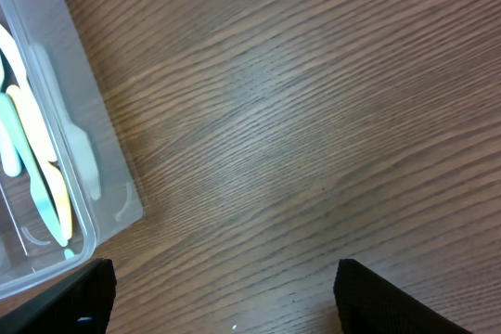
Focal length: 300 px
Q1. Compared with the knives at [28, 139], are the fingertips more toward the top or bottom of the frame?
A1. bottom

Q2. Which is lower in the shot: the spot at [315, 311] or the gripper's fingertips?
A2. the spot at [315, 311]

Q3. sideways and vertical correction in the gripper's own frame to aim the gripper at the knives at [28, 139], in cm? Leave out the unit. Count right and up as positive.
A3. [-20.6, -3.6]

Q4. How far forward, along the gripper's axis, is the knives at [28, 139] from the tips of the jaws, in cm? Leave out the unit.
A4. 22.8

